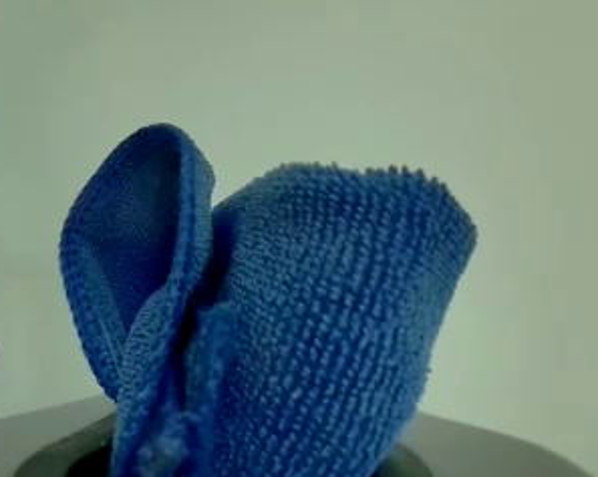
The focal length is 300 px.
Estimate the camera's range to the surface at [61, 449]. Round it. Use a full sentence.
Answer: Along the camera's viewing axis, the surface at [61, 449] is 0.05 metres out.
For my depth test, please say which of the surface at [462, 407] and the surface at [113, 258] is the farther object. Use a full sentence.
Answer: Checking the surface at [462, 407] against the surface at [113, 258], the farther from the camera turns out to be the surface at [462, 407].
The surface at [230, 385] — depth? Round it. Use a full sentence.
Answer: In camera coordinates, the surface at [230, 385] has a depth of 0.05 metres.
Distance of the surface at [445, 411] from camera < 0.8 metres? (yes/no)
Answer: yes
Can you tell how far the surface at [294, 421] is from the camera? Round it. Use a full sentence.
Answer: The distance between the lens and the surface at [294, 421] is 0.05 metres.
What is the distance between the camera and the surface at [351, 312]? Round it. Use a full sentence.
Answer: The camera's distance to the surface at [351, 312] comes out to 0.05 metres.
